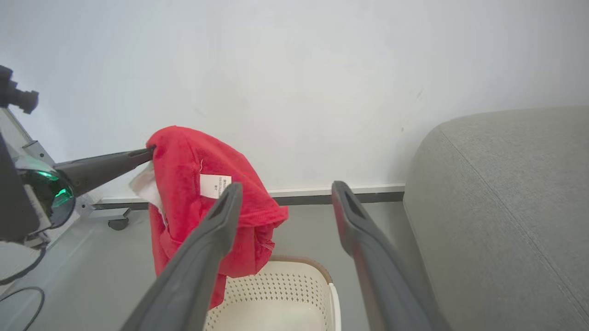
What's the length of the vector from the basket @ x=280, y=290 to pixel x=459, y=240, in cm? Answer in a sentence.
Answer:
A string stretched from the basket @ x=280, y=290 to pixel x=459, y=240 would measure 35.6 cm.
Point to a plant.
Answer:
I can't answer that: there isn't a plant in the photo.
